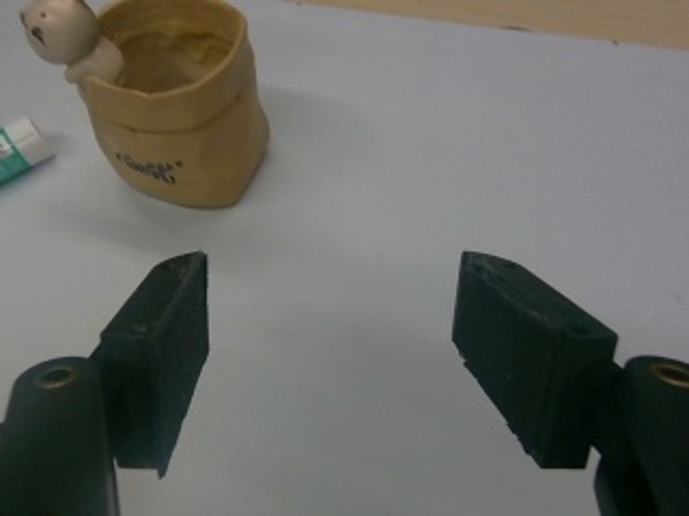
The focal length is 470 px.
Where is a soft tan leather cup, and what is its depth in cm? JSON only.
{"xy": [177, 121], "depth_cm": 18.9}
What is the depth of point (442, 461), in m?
0.169
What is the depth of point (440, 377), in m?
0.184
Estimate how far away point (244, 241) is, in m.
0.228
